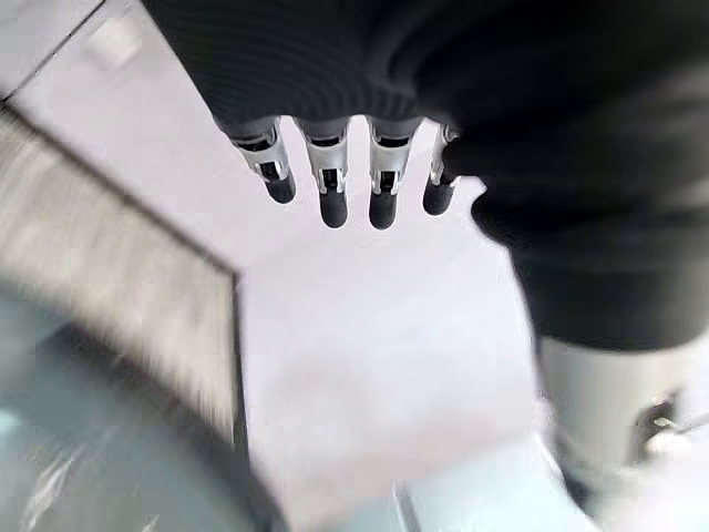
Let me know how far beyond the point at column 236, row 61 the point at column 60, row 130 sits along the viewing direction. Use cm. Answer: 81.1 cm
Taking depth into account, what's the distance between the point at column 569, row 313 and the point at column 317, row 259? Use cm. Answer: 103.5 cm
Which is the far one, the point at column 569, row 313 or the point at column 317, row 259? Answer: The point at column 317, row 259
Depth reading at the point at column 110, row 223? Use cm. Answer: 97.3 cm
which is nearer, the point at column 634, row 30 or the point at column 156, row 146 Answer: The point at column 634, row 30
